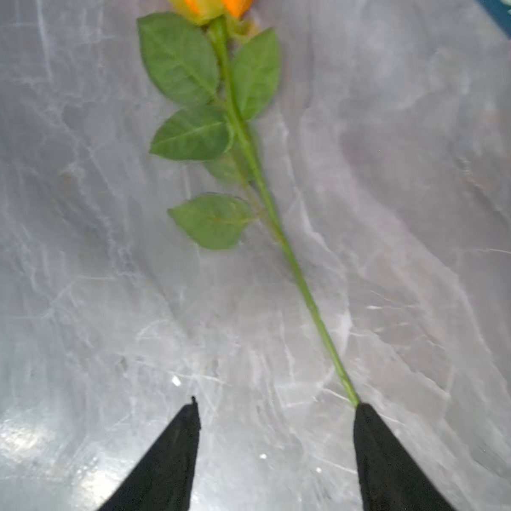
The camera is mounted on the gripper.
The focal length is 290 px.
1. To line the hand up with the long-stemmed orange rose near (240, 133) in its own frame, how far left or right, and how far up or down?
You'd move 1.1 in to the left and 2.8 in up.
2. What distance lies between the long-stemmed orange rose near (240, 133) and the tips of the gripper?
Looks like 6.3 in.
